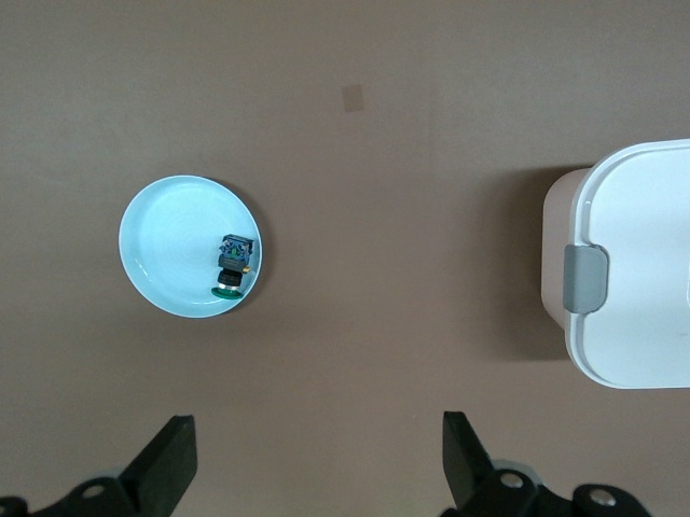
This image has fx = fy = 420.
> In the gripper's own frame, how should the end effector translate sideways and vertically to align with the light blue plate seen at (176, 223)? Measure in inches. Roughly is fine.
The gripper should go 8 inches to the left and 3 inches up.
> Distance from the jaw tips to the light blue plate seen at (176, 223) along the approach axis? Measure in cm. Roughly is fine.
About 38 centimeters.
